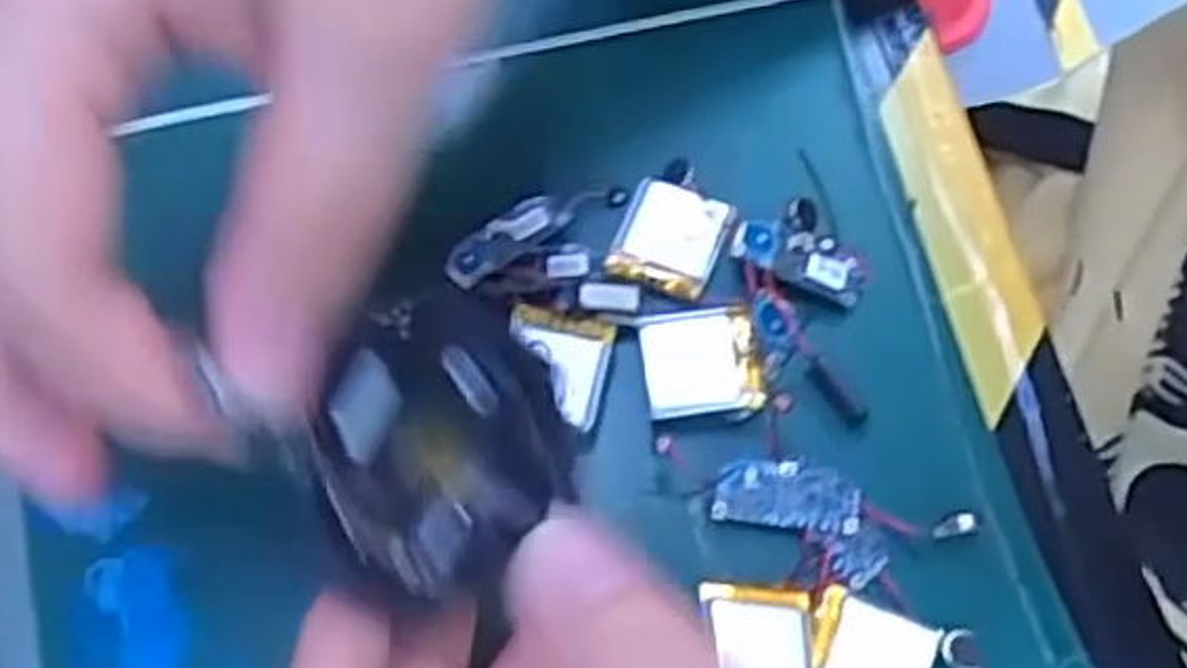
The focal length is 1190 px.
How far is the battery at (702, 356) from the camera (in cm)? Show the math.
Endpoints: (643, 371), (763, 358)
Physical size ≈ 2.5 cm
Apparent size = sqrt((763 - 643)^2 + (371 - 358)^2) = 121 px
Distance = focal length * physical size / apparent size = 1190 * 2.5 / 121 = 24.6 cm
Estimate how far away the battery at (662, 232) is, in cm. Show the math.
Endpoints: (691, 189), (650, 287)
Physical size ≈ 2.3 cm
Apparent size = sqrt((691 - 650)^2 + (287 - 189)^2) = 106 px
Distance = focal length * physical size / apparent size = 1190 * 2.3 / 106 = 25.8 cm
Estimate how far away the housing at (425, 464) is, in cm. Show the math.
Endpoints: (443, 286), (441, 604)
Physical size ≈ 5.4 cm
Apparent size = sqrt((443 - 441)^2 + (604 - 286)^2) = 318 px
Distance = focal length * physical size / apparent size = 1190 * 5.4 / 318 = 20.2 cm
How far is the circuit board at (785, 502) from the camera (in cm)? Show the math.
Endpoints: (711, 487), (863, 504)
Physical size ≈ 3.0 cm
Apparent size = sqrt((863 - 711)^2 + (504 - 487)^2) = 153 px
Distance = focal length * physical size / apparent size = 1190 * 3.0 / 153 = 23.3 cm
